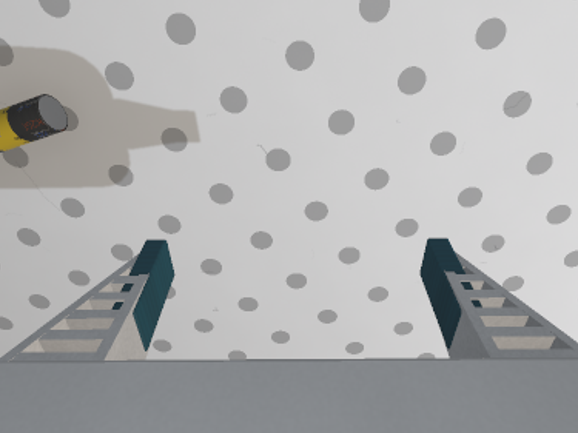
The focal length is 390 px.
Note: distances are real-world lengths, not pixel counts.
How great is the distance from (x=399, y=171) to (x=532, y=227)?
0.089m

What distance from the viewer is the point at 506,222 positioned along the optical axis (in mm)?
225

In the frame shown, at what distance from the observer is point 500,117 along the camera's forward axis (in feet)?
0.623

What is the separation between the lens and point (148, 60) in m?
0.180

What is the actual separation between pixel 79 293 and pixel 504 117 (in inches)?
10.73

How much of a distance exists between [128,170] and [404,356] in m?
0.227

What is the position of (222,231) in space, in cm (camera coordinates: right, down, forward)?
(-3.9, 0.8, 23.3)

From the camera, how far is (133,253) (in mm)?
244

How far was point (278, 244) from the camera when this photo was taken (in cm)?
23.7

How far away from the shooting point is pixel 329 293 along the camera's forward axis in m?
0.259

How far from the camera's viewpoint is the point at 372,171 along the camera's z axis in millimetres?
209

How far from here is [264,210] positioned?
8.83 inches

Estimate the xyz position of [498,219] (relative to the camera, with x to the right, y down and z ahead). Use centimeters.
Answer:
(12.0, 0.1, 22.4)

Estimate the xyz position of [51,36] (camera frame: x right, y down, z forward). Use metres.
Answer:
(-0.106, -0.081, 0.175)

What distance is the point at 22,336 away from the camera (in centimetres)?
28.9
